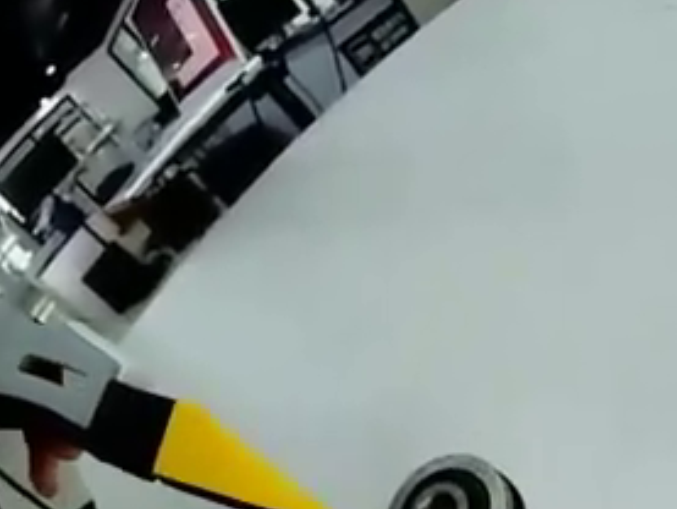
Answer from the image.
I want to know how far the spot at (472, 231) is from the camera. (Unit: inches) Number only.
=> 10.8
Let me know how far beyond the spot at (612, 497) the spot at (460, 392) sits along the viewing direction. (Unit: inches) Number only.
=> 2.7
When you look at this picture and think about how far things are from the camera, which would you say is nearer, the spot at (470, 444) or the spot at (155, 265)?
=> spot at (470, 444)
